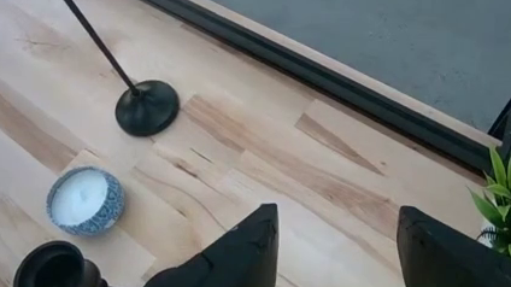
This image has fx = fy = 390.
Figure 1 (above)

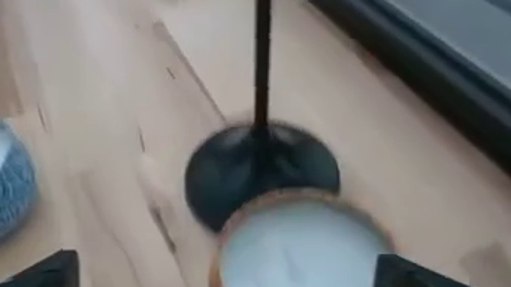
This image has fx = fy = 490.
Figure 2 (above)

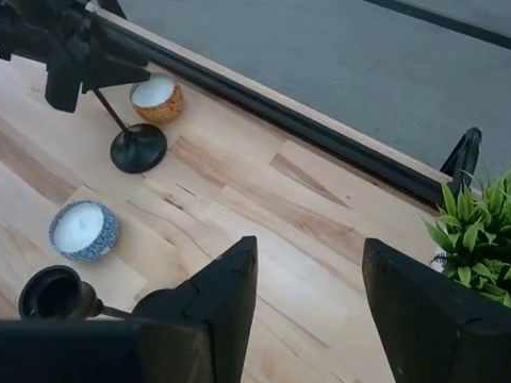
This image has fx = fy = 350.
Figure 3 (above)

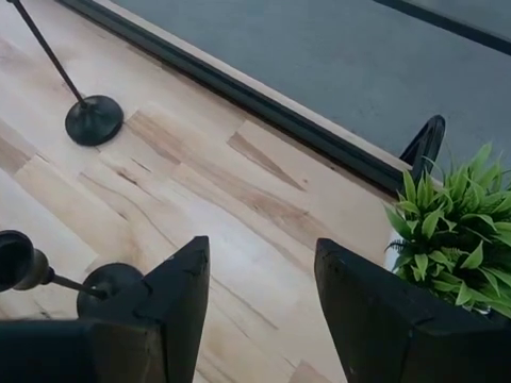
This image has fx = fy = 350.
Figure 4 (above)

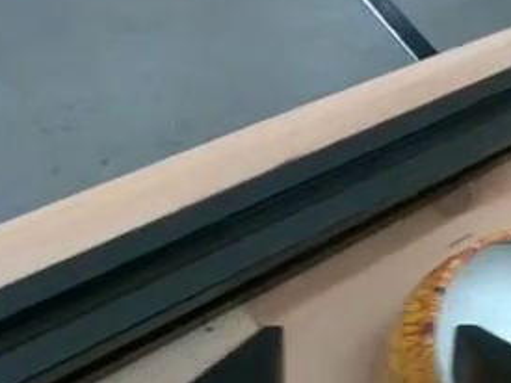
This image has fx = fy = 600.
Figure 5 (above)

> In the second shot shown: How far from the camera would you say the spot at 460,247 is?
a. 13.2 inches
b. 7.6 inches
b
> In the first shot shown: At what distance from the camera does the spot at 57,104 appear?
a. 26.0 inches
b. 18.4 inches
b
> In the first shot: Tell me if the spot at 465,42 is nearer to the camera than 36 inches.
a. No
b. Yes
a
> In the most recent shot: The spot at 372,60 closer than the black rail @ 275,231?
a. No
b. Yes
a
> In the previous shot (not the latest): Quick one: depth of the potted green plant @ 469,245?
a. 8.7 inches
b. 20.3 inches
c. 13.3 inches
a
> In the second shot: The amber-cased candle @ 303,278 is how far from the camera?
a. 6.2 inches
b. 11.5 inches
a
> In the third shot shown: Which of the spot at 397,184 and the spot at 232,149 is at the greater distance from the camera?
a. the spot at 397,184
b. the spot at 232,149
b
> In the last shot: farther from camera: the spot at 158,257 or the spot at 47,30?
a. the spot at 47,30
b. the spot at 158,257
a
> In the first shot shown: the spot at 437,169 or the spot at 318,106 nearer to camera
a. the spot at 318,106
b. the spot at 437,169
b
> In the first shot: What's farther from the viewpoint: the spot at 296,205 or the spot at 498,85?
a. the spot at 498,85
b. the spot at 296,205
a
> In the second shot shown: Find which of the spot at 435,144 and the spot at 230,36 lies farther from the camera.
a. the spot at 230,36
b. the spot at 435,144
a
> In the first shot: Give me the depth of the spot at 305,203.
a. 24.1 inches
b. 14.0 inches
b
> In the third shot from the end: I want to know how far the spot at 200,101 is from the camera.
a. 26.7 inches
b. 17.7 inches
b
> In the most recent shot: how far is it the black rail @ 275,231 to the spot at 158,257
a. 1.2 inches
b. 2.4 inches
a
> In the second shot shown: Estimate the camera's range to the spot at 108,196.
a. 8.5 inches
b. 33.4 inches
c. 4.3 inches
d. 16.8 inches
a
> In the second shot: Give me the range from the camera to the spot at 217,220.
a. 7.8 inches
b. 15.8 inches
a
